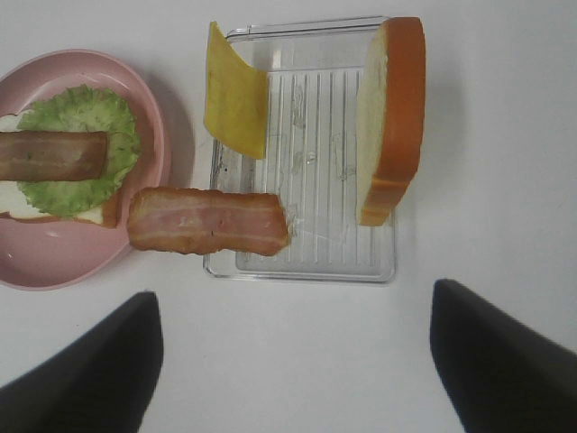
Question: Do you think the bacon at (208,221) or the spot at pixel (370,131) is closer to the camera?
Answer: The spot at pixel (370,131).

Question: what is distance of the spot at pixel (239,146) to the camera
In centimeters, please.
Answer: 35.2 cm.

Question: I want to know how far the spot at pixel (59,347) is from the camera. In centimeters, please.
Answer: 37.7 cm.

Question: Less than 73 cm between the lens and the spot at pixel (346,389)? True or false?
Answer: True.

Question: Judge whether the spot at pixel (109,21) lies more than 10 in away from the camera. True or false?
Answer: True.

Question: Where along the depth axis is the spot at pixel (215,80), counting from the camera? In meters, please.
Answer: 0.324 m.

